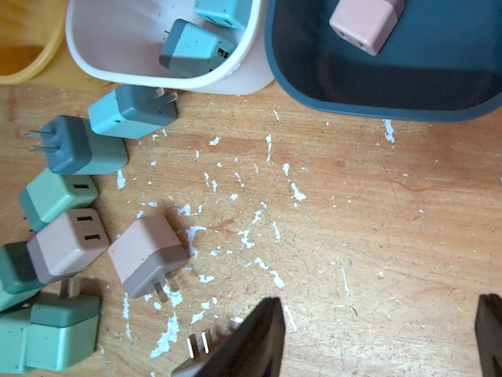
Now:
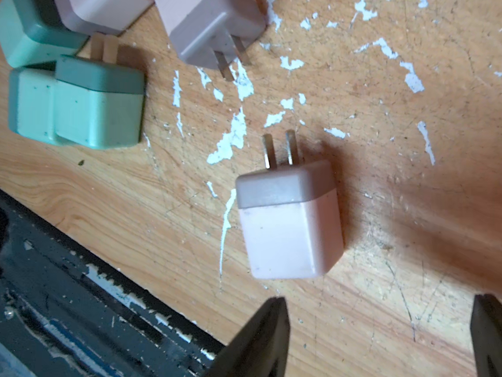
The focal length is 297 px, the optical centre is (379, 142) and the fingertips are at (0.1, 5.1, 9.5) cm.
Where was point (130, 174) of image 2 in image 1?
out of view
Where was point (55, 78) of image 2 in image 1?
[29, 322]
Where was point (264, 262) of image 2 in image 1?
out of view
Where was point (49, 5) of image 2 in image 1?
[26, 266]
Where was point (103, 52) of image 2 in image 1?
[69, 289]
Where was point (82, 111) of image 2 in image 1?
[51, 345]
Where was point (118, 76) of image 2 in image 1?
[81, 309]
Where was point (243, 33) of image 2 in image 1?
[173, 269]
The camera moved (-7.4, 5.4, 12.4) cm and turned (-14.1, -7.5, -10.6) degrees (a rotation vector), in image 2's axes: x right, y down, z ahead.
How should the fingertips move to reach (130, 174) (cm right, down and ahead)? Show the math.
Same point in image 1: out of view, so can't triangulate
Estimated depth ≈ 19.8 cm
Right of the camera = (x − centre x) × depth / focal length = (130 − 379) × 19.8 / 297 = -16.6 cm
Down from the camera = (y − centre y) × depth / focal length = (174 − 142) × 19.8 / 297 = 2.1 cm
Offset = (right, down, depth) − fingertips = (-16.6, 2.1, 19.8) − (0.1, 5.1, 9.5) = (-16.7, -3.0, 10.3) cm
Would closing now pinch that exact spot? no
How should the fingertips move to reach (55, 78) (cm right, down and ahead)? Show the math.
Same point in image 1: (29, 322)
Lens distortion: small, but non-square pixels can throw off triangulation
Estimated depth ≈ 17.9 cm
Right of the camera ≈ -19.6 cm
Down from the camera ≈ -3.6 cm
Offset = (right, down, depth) − fingertips = (-19.6, -3.6, 17.9) − (0.1, 5.1, 9.5) = (-19.7, -8.7, 8.4) cm
Would closing now pinch that exact spot? no
